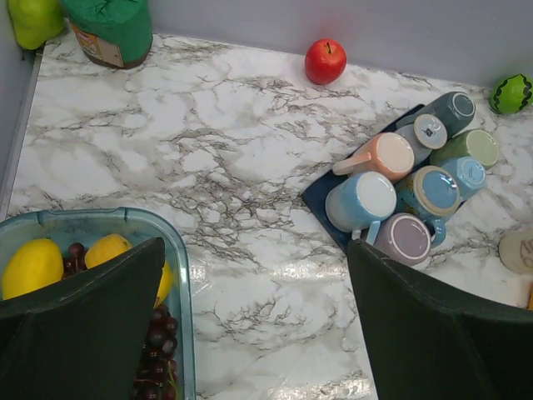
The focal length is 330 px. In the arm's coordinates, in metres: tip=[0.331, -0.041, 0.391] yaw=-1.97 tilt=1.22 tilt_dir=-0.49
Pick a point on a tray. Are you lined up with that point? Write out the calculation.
Tray: pixel (313, 196)
Going straight down, the gripper lands at: (205, 294)
Offset right in the picture: about 0.176 m
Offset up in the picture: about 0.171 m
Picture right, in the arm's axes = (cos(yaw), sin(yaw)) = (cos(-1.97), sin(-1.97)) = (-0.389, -0.921)
Picture up, in the arm's axes = (-sin(yaw), cos(yaw)) = (0.921, -0.389)
Move = offset right * picture right + offset up * picture up = 0.176 * (-0.389, -0.921) + 0.171 * (0.921, -0.389) = (0.089, -0.229) m
New position = tip + move = (0.331, -0.041) + (0.089, -0.229) = (0.420, -0.270) m
Distance to move = sqrt(0.089^2 + (-0.229)^2) = 0.246 m
Lined up (within 0.02 m)? 0.246 >= 0.02, so no
